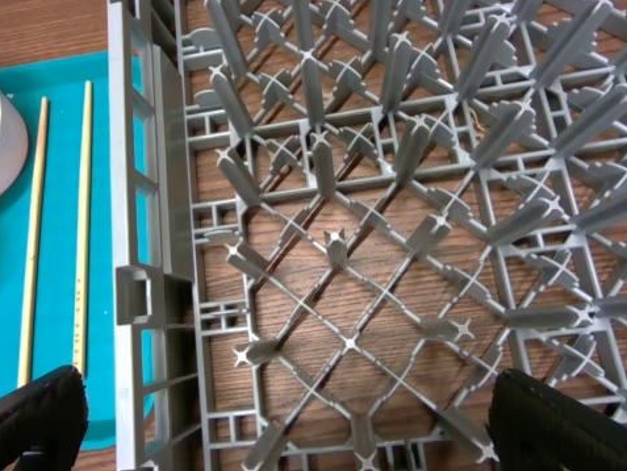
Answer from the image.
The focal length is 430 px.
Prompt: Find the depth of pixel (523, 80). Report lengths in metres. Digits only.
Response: 0.31

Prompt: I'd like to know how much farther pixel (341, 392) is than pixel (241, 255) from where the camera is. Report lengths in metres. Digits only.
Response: 0.07

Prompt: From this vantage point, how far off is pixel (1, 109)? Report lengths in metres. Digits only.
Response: 0.30

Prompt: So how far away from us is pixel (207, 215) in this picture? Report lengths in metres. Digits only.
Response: 0.31

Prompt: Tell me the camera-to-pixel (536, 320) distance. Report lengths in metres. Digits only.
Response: 0.24

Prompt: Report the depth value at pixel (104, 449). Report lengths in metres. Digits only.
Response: 0.29

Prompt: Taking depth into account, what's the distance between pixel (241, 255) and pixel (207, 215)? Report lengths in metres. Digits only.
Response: 0.11

